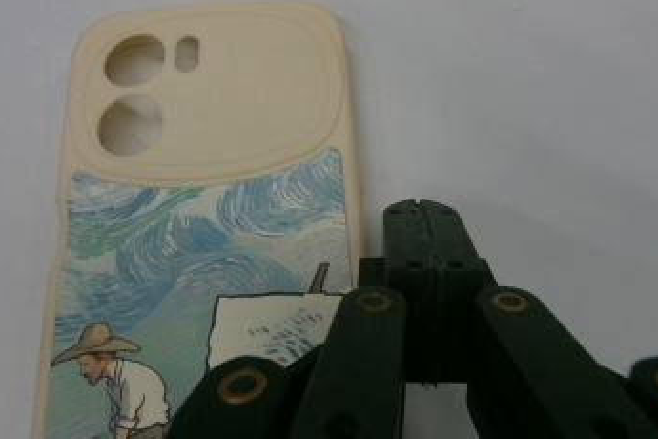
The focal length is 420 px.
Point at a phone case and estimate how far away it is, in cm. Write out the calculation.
Position in the image: (210, 199)
Endpoints: (59, 208), (361, 239)
Span in the image = √((361 - 59)² + (239 - 208)²) = 304 px
Real span ≈ 8.1 cm
Distance from the camera = focal length × real span / span in the image = 420 × 8.1 / 304 = 11.2 cm
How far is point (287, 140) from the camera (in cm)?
11.8
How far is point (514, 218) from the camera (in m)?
0.126
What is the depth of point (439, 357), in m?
0.077
